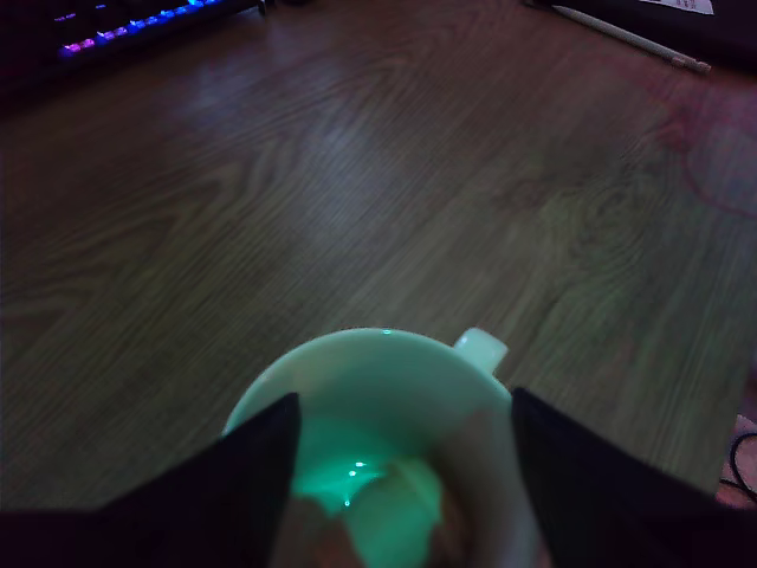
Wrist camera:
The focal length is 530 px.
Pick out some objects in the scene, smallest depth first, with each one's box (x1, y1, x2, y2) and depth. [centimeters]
1. black backlit keyboard: [0, 0, 266, 93], 31.0 cm
2. pencil: [552, 6, 711, 75], 45.0 cm

